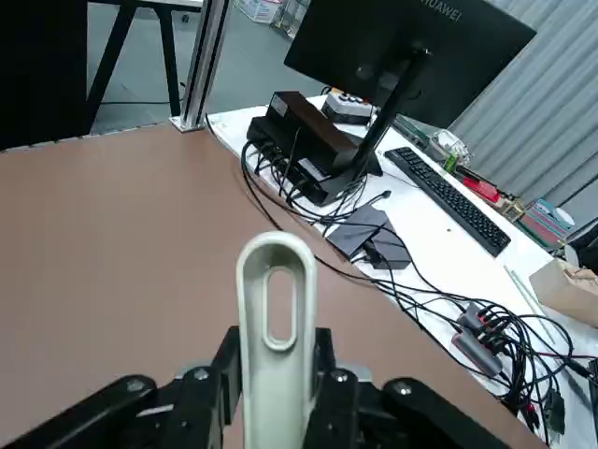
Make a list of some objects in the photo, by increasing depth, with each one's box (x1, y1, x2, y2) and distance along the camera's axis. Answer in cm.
- black cable bundle: [241, 141, 595, 444], 75.0 cm
- black power supply box: [247, 92, 358, 206], 81.0 cm
- black computer monitor: [285, 0, 535, 127], 85.7 cm
- cardboard box: [530, 258, 598, 327], 89.3 cm
- black keyboard: [384, 148, 510, 256], 107.1 cm

